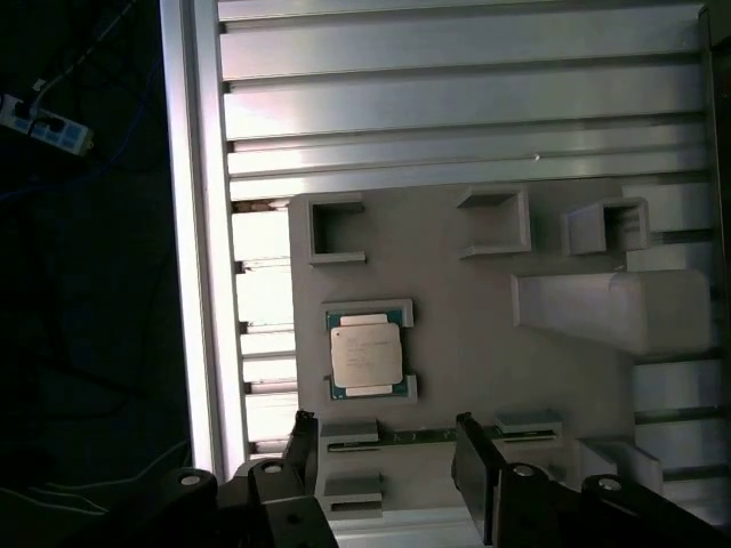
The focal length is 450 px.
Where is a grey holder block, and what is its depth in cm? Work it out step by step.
Position in the image: (612, 223)
Edge pixels: (561, 229), (647, 222)
Apparent size = √((647 - 561)² + (229 - 222)²) = 86 px
True size ≈ 4.8 cm
Distance from the camera = focal length · true size / apparent size = 450 · 4.8 / 86 = 25.1 cm
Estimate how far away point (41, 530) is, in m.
1.109
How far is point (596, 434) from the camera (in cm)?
28.9
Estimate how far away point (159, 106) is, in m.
1.109
